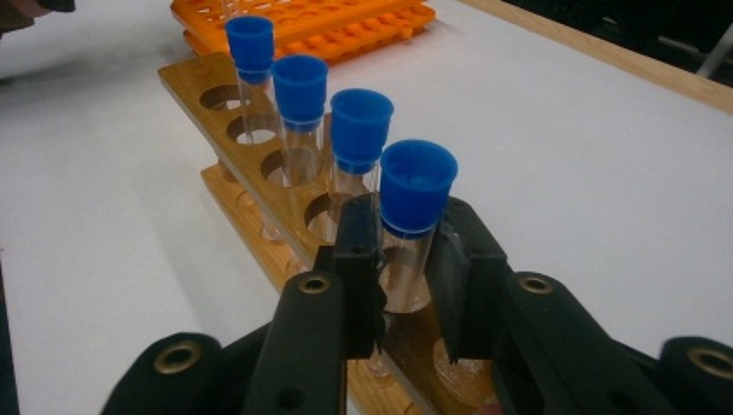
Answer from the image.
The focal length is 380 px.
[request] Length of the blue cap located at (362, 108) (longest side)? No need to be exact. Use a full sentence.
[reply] At full length, the blue cap located at (362, 108) measures close to 0.02 m.
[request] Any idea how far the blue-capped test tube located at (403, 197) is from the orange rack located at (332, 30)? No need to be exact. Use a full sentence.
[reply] The blue-capped test tube located at (403, 197) and the orange rack located at (332, 30) are 0.31 m apart.
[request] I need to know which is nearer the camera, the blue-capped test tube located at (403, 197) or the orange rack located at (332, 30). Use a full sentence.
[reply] Between the blue-capped test tube located at (403, 197) and the orange rack located at (332, 30), the lens is nearest to the blue-capped test tube.
